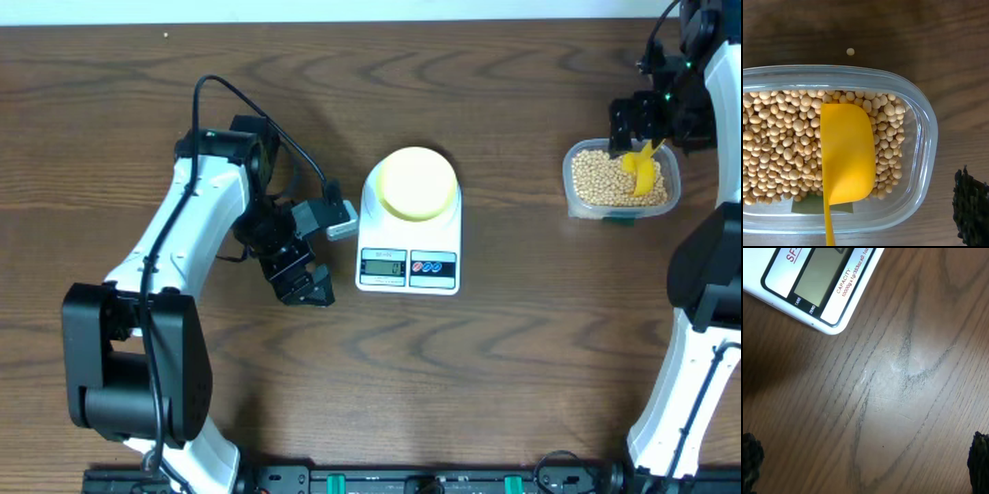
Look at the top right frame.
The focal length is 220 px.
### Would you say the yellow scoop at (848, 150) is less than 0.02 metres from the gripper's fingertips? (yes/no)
No

